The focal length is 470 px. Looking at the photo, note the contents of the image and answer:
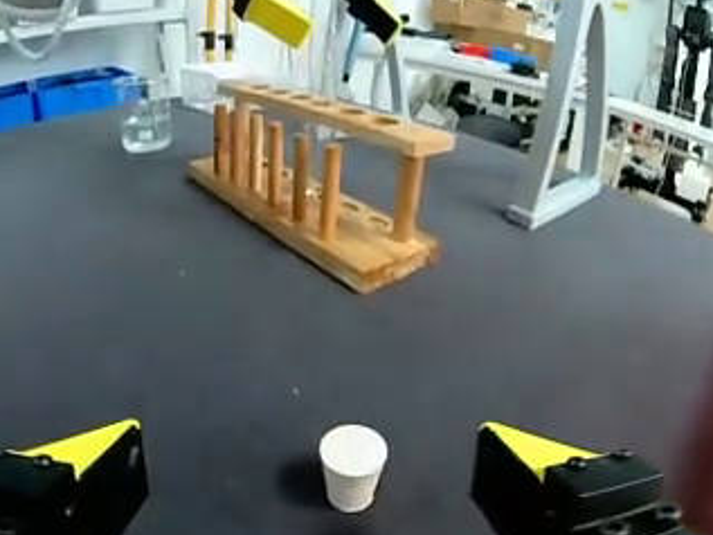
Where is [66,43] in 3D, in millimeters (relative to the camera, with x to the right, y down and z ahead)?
(-1382, -1095, 1798)

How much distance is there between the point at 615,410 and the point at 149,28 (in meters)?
2.533

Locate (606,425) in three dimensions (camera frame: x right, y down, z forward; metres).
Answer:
(0.112, 0.070, 0.182)

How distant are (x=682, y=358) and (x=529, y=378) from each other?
109 millimetres

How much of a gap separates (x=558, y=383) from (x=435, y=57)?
7.448 feet

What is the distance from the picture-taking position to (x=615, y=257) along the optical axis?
333 mm

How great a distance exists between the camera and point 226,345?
0.714ft

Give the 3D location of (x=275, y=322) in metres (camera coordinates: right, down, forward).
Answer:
(-0.041, 0.028, 0.237)

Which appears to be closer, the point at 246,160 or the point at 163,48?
the point at 246,160

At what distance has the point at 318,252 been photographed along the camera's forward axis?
0.944ft

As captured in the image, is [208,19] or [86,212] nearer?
[86,212]

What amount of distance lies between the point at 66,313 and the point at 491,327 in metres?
0.231

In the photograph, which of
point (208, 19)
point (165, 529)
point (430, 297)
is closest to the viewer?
point (165, 529)

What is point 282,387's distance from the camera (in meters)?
0.197

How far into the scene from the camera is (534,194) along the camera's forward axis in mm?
362

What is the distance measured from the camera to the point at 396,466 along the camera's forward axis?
16.4cm

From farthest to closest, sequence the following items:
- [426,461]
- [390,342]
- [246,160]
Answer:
[246,160], [390,342], [426,461]

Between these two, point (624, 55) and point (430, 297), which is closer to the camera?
point (430, 297)

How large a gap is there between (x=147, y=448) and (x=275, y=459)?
5.0 cm

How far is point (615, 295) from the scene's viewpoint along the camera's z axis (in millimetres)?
283

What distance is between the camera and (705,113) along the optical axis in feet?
7.733

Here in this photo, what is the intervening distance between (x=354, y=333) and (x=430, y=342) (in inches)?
1.51

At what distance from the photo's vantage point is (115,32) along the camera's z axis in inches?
76.40
